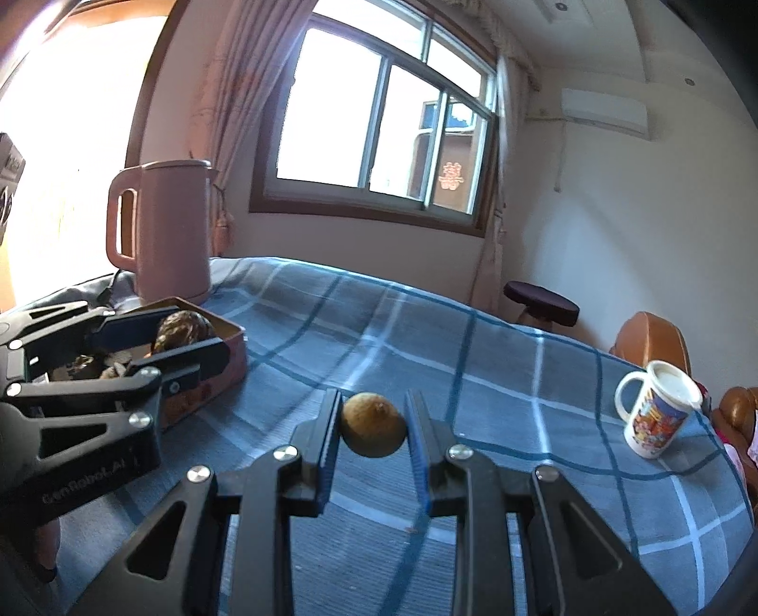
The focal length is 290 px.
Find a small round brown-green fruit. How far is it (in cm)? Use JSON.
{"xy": [372, 426], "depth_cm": 10.1}
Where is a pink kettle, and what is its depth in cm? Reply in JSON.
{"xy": [172, 191], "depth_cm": 31.3}
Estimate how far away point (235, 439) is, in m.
0.197
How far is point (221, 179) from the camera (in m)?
0.846
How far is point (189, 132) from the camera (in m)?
0.738
